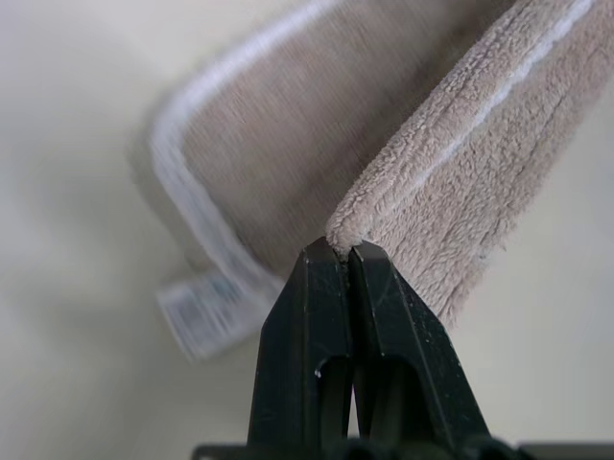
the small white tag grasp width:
3cm
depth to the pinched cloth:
11cm
